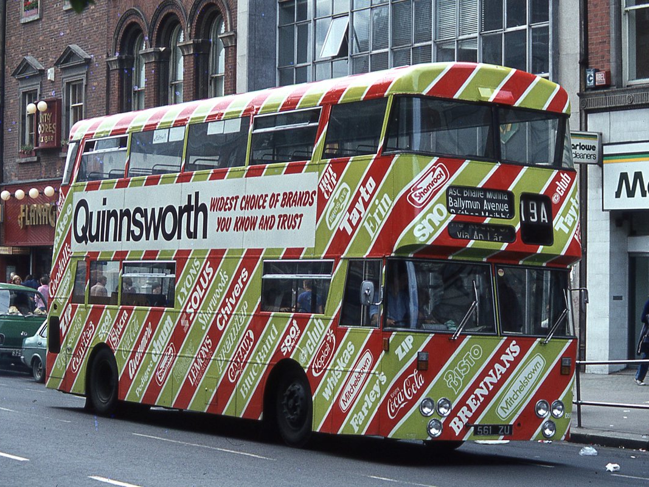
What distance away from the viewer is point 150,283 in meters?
17.1

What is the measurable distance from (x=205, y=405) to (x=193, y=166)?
3.10 m

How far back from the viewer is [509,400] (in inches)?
524

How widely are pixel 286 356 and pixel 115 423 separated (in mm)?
3819

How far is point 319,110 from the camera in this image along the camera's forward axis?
14086 mm

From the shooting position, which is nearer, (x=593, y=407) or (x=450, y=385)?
(x=450, y=385)

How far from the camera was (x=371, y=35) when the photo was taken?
30.4m

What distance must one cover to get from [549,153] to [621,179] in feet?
36.1

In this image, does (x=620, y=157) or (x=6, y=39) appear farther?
(x=6, y=39)

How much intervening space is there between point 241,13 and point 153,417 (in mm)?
18103

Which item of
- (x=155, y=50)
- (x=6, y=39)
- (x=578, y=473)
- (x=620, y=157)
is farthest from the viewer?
(x=6, y=39)

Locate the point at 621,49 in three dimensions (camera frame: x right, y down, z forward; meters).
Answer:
(5.84, -3.82, 24.60)

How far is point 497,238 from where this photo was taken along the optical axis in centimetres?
1308

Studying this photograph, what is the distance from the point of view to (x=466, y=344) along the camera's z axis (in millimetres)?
13040

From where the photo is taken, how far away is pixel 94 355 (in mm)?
18419

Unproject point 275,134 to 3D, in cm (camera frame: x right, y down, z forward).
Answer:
(-58, -130, 1486)

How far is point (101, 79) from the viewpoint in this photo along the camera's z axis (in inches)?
1598

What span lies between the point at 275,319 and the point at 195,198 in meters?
2.44

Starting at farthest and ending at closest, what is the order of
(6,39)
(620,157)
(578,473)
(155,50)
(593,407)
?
(6,39), (155,50), (620,157), (593,407), (578,473)

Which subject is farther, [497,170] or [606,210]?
[606,210]

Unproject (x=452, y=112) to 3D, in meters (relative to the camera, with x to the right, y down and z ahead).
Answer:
(1.34, -1.37, 13.09)

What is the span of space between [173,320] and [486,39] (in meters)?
13.1

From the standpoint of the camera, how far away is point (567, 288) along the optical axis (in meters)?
13.7
